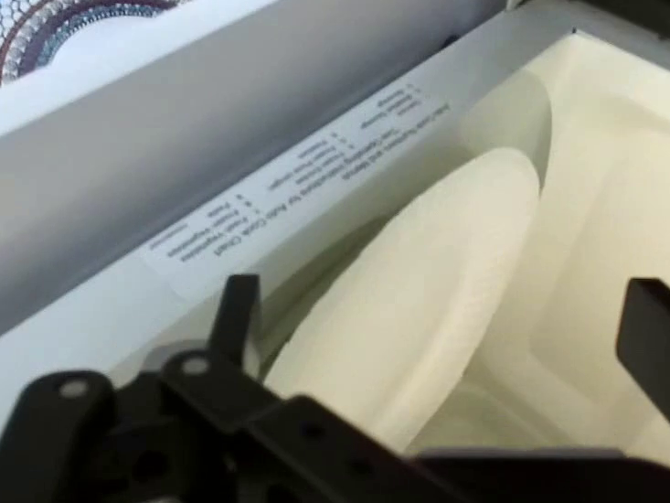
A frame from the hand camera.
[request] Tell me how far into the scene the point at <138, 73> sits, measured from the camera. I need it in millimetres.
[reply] About 185 millimetres.
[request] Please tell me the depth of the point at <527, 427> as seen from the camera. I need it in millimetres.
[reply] About 480 millimetres.
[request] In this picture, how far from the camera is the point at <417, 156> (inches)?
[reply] About 9.4 inches.
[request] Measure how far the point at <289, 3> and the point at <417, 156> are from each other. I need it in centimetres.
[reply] About 6.9 centimetres.
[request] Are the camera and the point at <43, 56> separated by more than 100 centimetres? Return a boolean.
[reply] False
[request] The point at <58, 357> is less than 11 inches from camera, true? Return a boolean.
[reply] True
